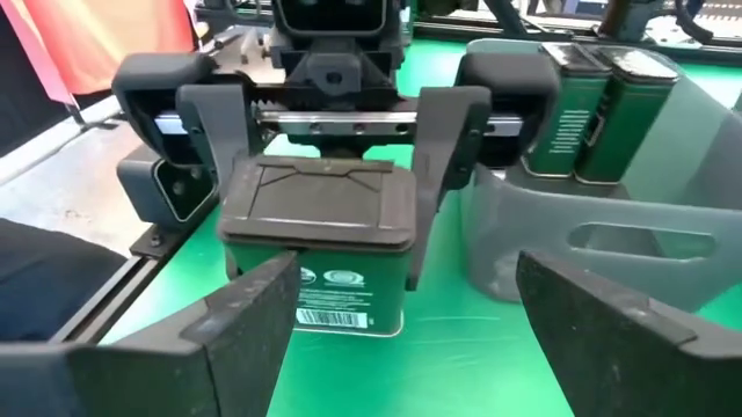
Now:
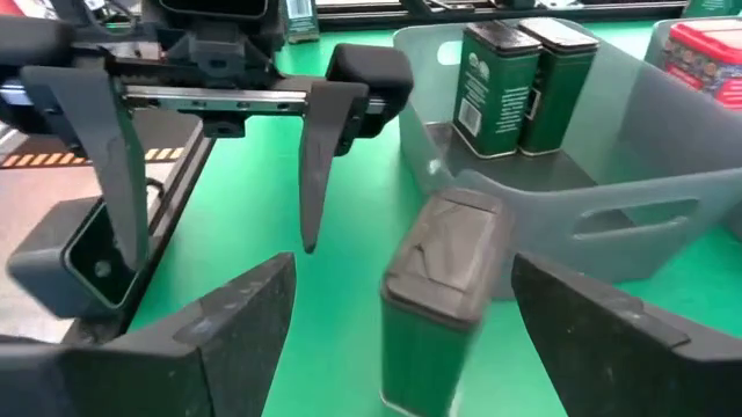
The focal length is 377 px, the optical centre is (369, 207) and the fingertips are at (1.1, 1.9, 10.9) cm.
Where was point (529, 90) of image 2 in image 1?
[591, 115]
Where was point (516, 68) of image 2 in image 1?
[579, 90]
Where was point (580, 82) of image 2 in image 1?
[650, 116]
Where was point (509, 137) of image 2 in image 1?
[564, 159]
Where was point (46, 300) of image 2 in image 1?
[135, 203]
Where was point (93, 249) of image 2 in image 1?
[175, 171]
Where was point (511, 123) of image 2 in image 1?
[568, 145]
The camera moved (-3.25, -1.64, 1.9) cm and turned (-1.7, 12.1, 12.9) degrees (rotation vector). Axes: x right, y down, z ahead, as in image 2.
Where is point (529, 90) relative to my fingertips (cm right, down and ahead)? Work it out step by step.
In image 1: (591, 115)
Lens distortion: small
With the camera's turn undone = (591, 115) rotated by (1.7, -12.1, -12.9) degrees = (472, 76)
Disparity in x = 472 - 529 = -57 px
Pixels from centre = 472 - 369 = 103 px
Depth = (focal length · move right - pixels from centre · move ahead) / disparity = (377 · (-3.25) - 103 · 1.9) / (-57) = (-1225.25 - 195.7) / (-57) = -1420.95 / (-57) = 24.9 cm
Right of the camera = (x - centre x) · depth / focal length = (529 - 369) · 24.9 / 377 = 10.6 cm
Down from the camera = (y - centre y) · depth / focal length = (90 - 207) · 24.9 / 377 = -7.7 cm
Offset = (right, down, depth) - fingertips = (10.6, -7.7, 24.9) - (1.1, 1.9, 10.9) = (9.5, -9.6, 14.0) cm
Would the fingertips close on that exact spot? no
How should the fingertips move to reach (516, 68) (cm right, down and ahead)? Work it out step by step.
In image 1: (579, 90)
Lens distortion: small
With the camera's turn undone = (579, 90) rotated by (1.7, -12.1, -12.9) degrees = (457, 55)
Disparity in x = 457 - 516 = -59 px
Pixels from centre = 457 - 369 = 88 px
Depth = (focal length · move right - pixels from centre · move ahead) / disparity = (377 · (-3.25) - 88 · 1.9) / (-59) = (-1225.25 - 167.2) / (-59) = -1392.45 / (-59) = 23.6 cm
Right of the camera = (x - centre x) · depth / focal length = (516 - 369) · 23.6 / 377 = 9.2 cm
Down from the camera = (y - centre y) · depth / focal length = (68 - 207) · 23.6 / 377 = -8.7 cm
Offset = (right, down, depth) - fingertips = (9.2, -8.7, 23.6) - (1.1, 1.9, 10.9) = (8.1, -10.6, 12.7) cm
Would the fingertips close on that exact spot? no
